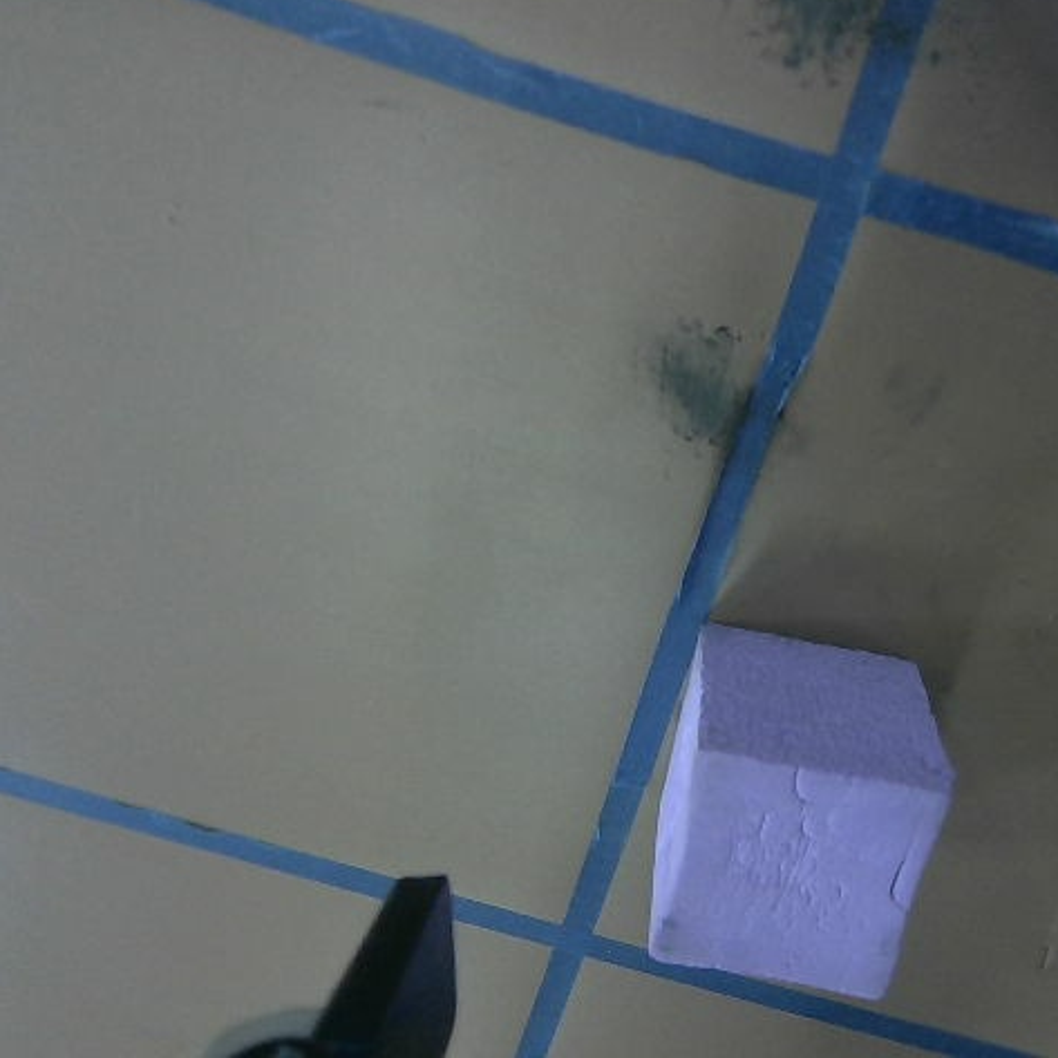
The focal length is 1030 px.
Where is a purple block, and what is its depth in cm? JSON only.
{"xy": [795, 815], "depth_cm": 22.6}
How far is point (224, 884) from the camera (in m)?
0.321
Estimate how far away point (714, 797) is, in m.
0.225
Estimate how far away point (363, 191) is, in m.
0.237
